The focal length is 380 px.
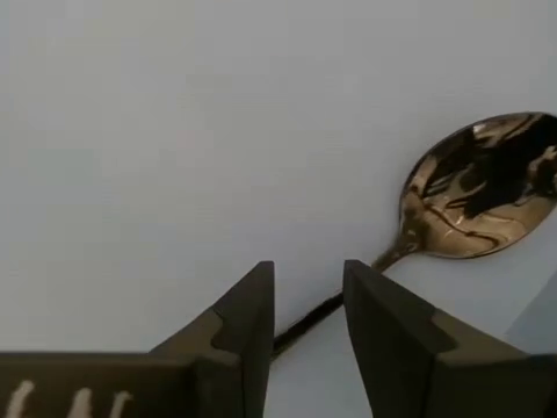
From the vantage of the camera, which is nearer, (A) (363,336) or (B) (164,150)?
(A) (363,336)

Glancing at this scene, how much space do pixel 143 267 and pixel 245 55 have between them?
0.292ft

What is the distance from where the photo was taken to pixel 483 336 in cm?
6.4

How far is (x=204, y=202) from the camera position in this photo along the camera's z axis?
0.446 ft

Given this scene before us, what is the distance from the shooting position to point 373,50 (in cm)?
13.8

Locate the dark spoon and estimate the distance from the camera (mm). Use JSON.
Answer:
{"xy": [490, 187], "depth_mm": 122}

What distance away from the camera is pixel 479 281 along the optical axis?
0.398ft

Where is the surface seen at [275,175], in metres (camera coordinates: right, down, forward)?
(-0.001, -0.012, 0.135)

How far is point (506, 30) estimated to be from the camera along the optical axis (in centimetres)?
13.2

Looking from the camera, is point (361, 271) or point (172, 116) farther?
point (172, 116)

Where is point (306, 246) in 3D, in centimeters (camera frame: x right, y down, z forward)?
(1.0, 1.3, 12.9)

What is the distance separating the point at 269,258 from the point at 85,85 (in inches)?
4.06

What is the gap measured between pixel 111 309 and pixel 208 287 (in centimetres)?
3.7

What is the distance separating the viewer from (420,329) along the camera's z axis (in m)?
0.065

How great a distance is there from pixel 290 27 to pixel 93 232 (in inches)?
4.27

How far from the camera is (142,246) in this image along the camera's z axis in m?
0.136

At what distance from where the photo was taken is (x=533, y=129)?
0.396ft

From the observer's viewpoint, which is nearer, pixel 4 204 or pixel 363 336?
pixel 363 336
